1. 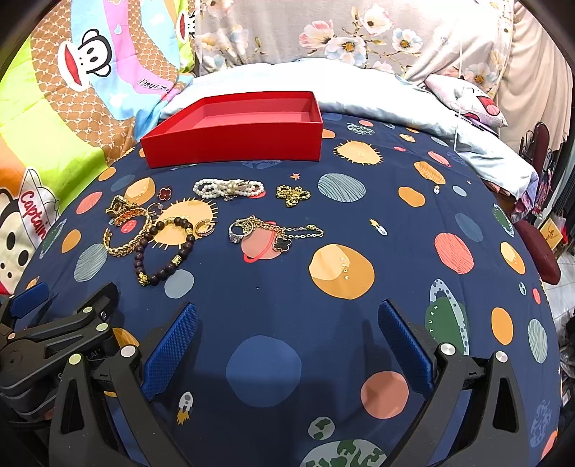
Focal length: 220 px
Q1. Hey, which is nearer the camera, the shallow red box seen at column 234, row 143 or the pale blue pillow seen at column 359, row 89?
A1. The shallow red box

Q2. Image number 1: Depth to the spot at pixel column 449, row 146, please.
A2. ~378 millimeters

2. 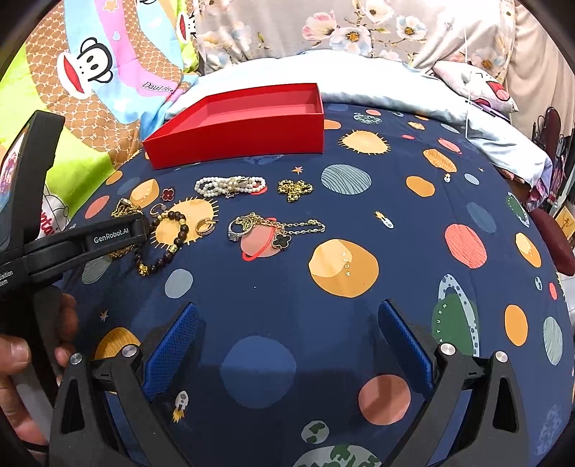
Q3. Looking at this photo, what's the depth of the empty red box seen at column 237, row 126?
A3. ~222 millimeters

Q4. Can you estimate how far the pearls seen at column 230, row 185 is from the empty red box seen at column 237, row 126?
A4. ~78 millimeters

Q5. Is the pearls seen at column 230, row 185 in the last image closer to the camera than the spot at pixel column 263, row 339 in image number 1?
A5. No

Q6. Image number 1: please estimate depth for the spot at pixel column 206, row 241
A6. ~175 millimeters

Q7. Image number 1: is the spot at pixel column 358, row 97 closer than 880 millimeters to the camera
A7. Yes

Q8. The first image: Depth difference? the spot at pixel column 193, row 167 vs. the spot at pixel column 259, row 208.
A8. ~49 millimeters

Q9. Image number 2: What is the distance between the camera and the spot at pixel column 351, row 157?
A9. ~239 millimeters

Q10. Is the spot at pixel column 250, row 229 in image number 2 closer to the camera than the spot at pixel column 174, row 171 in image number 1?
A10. Yes

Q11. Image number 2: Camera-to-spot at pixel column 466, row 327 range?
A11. ~105 millimeters

